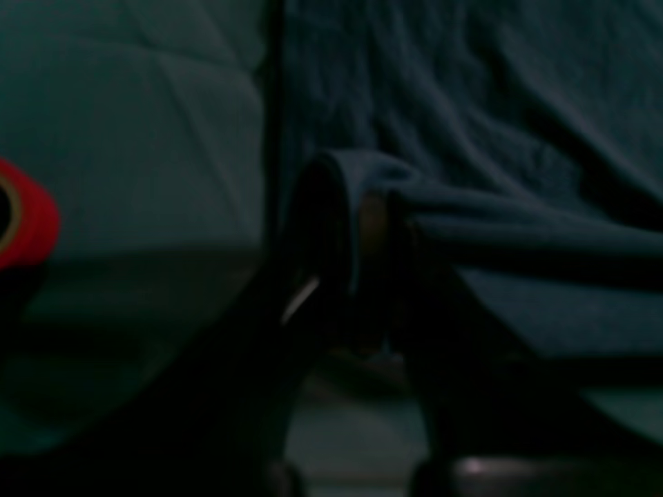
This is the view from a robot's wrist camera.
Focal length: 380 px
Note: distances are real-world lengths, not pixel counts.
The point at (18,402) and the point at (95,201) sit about 8.0 cm from each other.
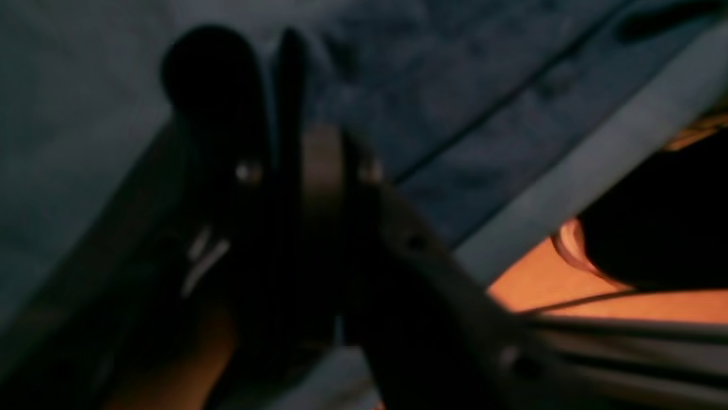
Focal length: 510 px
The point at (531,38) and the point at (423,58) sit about 7.6 cm from each other.
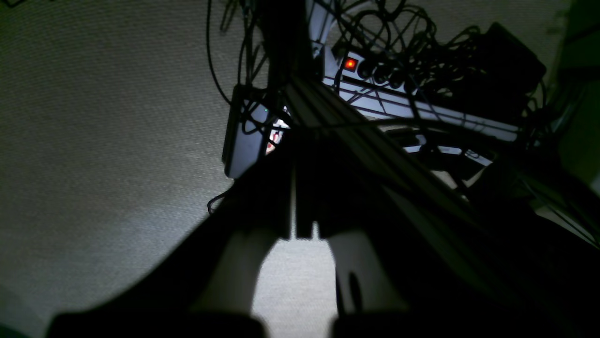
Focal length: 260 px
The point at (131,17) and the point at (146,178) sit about 35.4 cm from each other.
